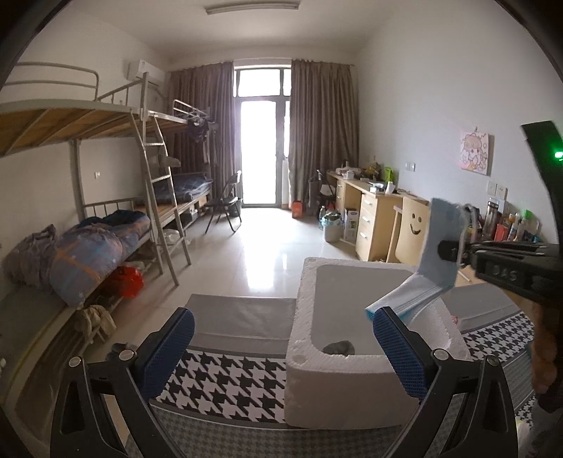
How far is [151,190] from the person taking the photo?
1340mm

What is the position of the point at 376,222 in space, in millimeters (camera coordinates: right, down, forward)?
(787, -194, 1699)

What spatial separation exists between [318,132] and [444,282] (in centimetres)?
360.9

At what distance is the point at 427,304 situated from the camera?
157 mm

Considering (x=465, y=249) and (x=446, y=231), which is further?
(x=446, y=231)

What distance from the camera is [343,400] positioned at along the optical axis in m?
0.151

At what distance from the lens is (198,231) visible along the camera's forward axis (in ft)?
8.937

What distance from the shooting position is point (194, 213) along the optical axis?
2888 millimetres

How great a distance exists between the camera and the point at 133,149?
2.314 meters

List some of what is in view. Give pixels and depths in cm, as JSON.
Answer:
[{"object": "blue face mask", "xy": [433, 261], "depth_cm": 16.3}, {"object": "white foam box", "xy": [338, 373], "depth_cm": 13.3}, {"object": "houndstooth-covered bench", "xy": [225, 381], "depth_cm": 26.9}]

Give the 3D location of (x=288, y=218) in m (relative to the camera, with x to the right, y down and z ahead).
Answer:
(0.081, -0.418, 3.310)

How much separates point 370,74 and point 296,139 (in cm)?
166.2

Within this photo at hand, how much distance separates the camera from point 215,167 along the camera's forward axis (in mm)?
3282

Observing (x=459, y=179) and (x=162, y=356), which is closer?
(x=162, y=356)

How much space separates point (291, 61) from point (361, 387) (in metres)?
4.070

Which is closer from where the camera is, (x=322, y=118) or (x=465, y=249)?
(x=465, y=249)

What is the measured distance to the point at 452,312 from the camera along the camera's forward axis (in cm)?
37.7

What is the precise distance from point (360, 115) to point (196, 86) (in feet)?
9.233
